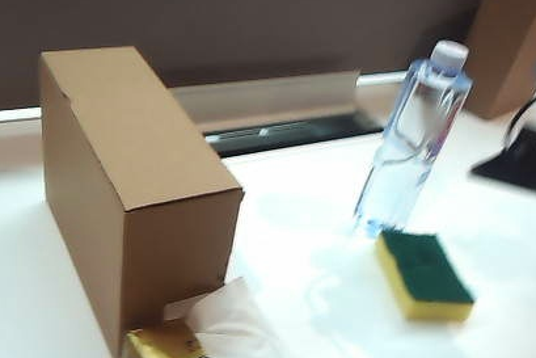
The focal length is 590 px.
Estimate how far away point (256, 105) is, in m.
0.873
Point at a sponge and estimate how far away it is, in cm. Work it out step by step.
Pixel: (429, 290)
Edges: (393, 231), (446, 319)
Size in the image = √((446 − 393)² + (319 − 231)²) = 103 px
Actual size ≈ 10.8 cm
Depth = focal length × actual size / size in the image = 590 × 10.8 / 103 = 61.9 cm
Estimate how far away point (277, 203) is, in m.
0.716
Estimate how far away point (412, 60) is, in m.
1.041
